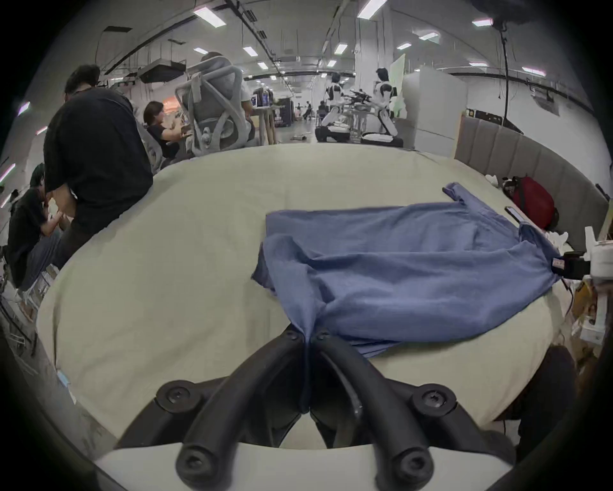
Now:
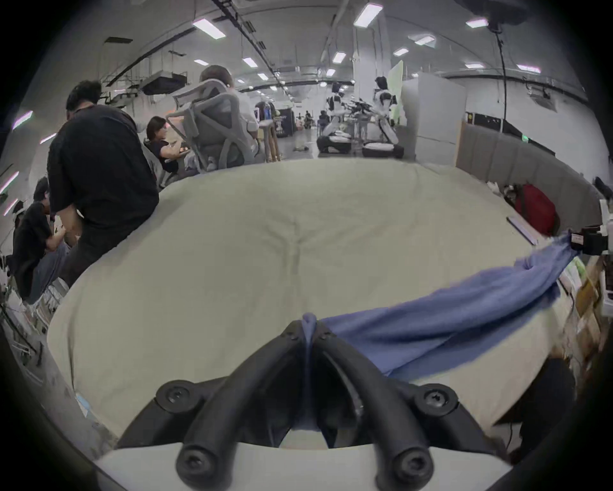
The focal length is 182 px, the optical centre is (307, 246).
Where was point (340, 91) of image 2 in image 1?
[340, 82]
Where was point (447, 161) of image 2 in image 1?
[446, 154]
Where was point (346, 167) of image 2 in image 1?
[343, 153]
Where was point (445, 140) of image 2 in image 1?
[445, 134]
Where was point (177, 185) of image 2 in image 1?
[173, 167]
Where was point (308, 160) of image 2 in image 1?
[306, 144]
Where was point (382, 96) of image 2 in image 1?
[383, 87]
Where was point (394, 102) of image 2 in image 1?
[394, 94]
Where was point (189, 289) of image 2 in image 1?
[176, 265]
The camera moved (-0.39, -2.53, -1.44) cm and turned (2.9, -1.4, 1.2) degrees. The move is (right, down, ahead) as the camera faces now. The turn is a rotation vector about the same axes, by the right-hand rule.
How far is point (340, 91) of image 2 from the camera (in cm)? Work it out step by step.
Same point in image 1: (340, 82)
Lens distortion: too large to triangulate
Depth ≈ 278.8 cm
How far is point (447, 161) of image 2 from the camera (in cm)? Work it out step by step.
Same point in image 1: (446, 154)
Lens distortion: too large to triangulate
Depth ≈ 244.6 cm
